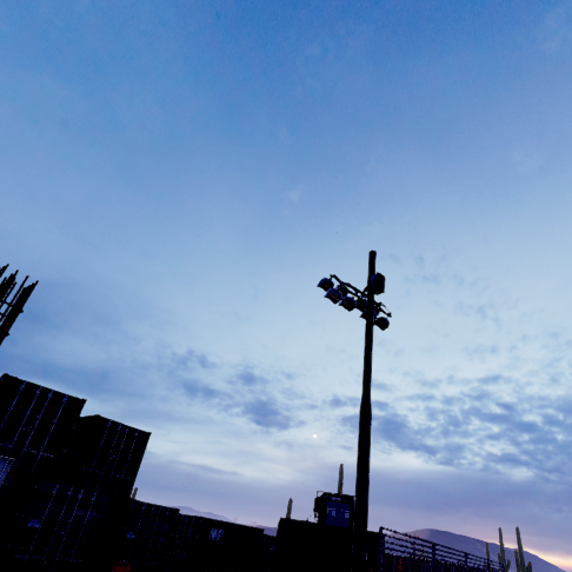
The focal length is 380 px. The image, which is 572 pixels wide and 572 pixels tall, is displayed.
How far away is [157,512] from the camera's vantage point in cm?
1344

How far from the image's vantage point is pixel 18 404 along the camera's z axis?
36.5ft

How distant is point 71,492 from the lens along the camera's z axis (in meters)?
11.0

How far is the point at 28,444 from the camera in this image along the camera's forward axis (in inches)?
429

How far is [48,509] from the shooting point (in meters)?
10.5

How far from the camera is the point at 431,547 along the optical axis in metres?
10.1
